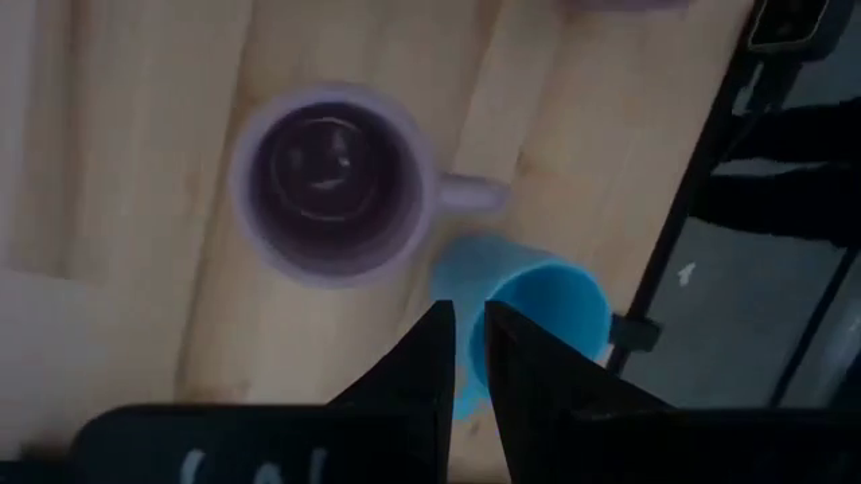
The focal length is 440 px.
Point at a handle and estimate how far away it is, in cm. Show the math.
Pixel: (471, 194)
Edges: (471, 211), (476, 177)
Apparent size = sqrt((476 - 471)^2 + (211 - 177)^2) = 34 px
Real size ≈ 1.6 cm
Distance = focal length * real size / apparent size = 440 * 1.6 / 34 = 20.7 cm
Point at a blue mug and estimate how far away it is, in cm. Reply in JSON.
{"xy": [489, 269], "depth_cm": 24.0}
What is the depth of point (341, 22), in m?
0.249
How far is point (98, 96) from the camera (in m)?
0.225
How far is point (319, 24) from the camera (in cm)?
24.6
